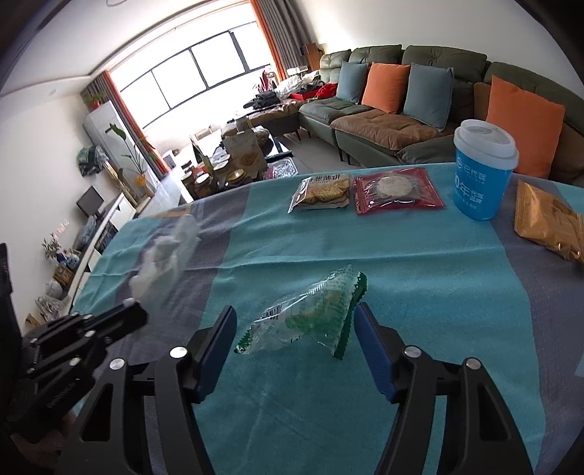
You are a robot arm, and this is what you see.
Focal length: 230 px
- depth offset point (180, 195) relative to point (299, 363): 229.6 centimeters.
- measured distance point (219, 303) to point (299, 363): 8.6 centimeters.
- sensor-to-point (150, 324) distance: 18.4 centimeters.
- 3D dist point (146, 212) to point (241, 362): 314.5 centimeters.
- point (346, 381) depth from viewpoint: 11.3 centimeters.
